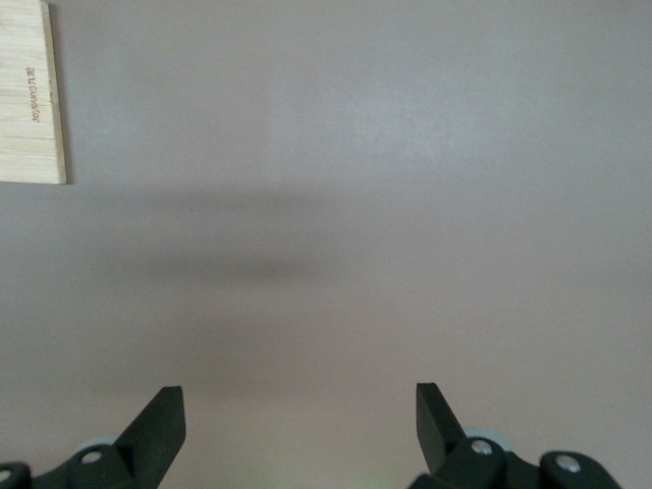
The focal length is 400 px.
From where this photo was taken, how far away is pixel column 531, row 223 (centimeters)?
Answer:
~56.0 cm.
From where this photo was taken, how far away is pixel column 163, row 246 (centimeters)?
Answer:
~58.9 cm.
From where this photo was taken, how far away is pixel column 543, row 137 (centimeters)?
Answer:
~53.2 cm.
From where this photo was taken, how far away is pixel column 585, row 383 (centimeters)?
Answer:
~61.6 cm.
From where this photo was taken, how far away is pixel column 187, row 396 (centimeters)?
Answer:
~65.0 cm.
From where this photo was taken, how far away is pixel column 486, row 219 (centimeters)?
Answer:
~56.2 cm.
